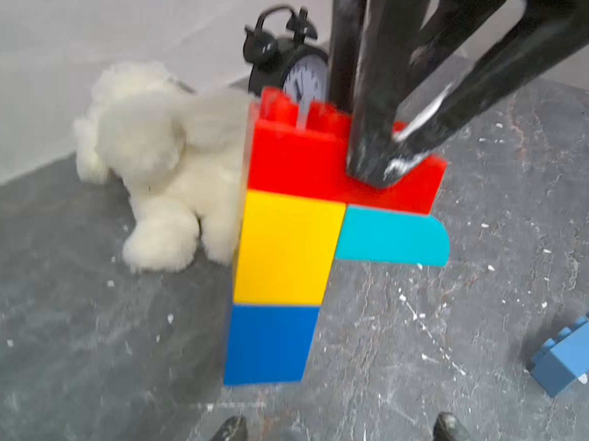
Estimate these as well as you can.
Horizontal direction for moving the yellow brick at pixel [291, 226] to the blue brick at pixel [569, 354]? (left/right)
Right
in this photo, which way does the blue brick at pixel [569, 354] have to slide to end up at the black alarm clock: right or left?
Left
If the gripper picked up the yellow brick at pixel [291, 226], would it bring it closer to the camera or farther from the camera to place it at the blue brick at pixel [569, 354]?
Farther
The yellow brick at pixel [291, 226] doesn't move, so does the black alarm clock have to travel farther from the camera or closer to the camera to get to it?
Closer
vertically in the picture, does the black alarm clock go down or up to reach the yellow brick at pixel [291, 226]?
Down
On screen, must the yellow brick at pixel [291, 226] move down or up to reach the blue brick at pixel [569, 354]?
Down
